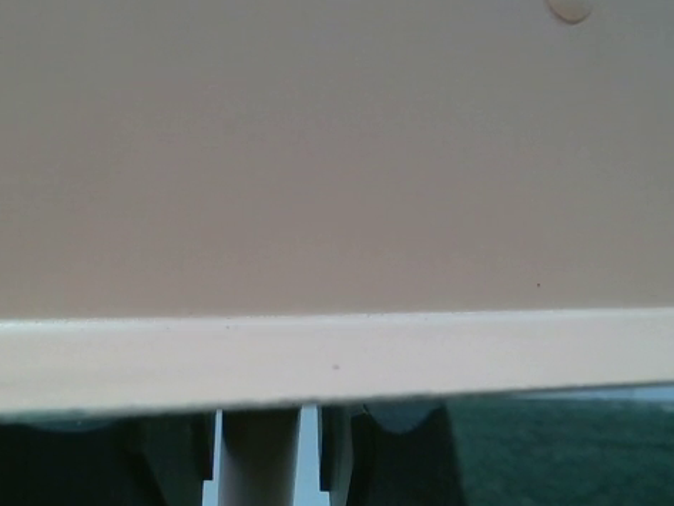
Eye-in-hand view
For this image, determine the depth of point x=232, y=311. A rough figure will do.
7 cm.
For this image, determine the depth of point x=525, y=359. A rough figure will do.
7 cm.
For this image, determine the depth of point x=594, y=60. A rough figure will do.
9 cm.
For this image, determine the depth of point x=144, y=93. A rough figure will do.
7 cm.
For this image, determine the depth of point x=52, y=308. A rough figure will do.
7 cm.
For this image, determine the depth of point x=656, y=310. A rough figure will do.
9 cm.
